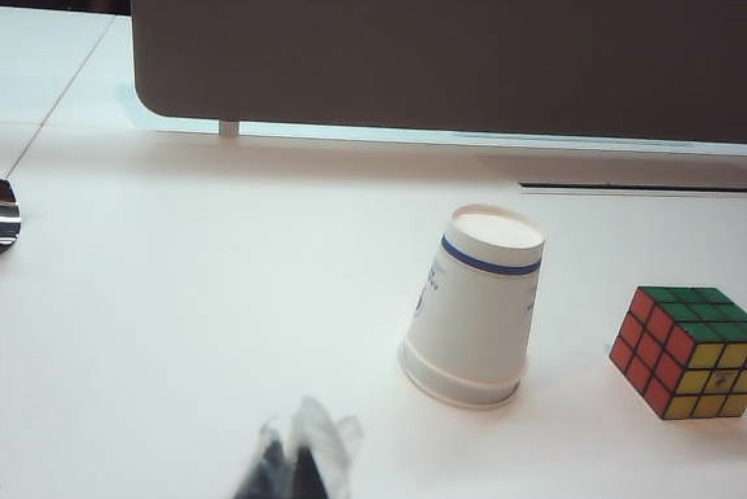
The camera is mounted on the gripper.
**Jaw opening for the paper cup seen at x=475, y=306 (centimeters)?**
About 6.2 centimeters across.

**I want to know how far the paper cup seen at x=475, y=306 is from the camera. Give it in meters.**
Maybe 0.313 meters.

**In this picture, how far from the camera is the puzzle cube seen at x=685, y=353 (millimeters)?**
Approximately 328 millimeters.

